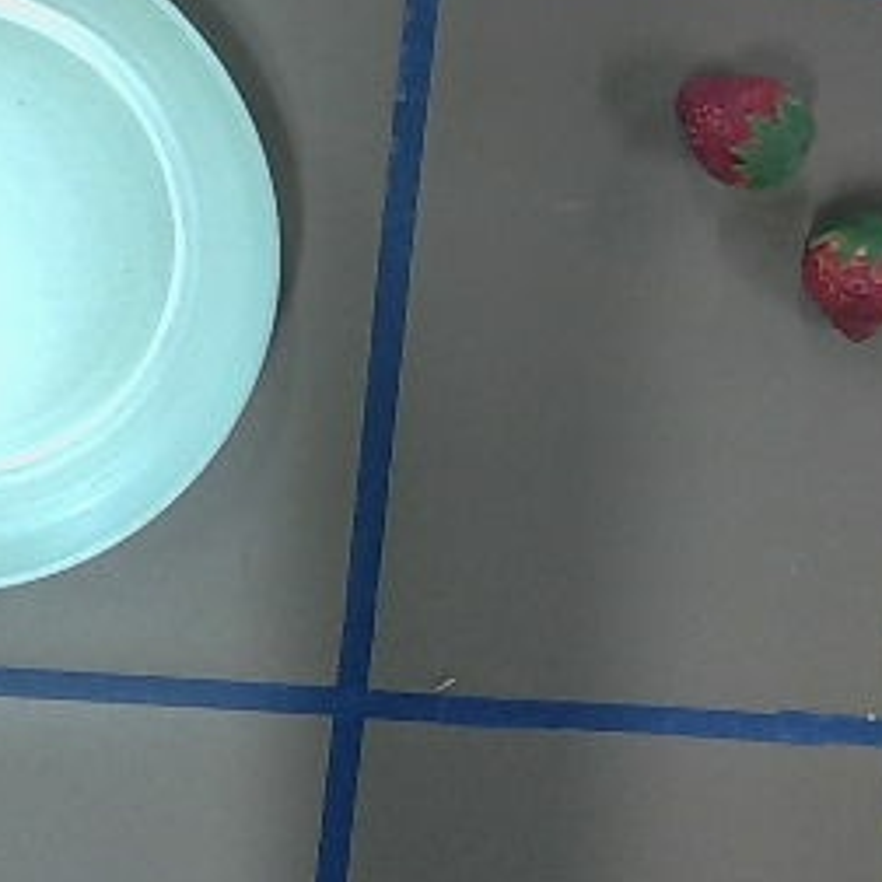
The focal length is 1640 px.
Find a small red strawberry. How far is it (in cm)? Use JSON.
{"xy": [743, 124], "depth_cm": 45.6}
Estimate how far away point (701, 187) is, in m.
0.487
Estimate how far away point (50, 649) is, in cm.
50.8
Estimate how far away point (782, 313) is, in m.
0.495
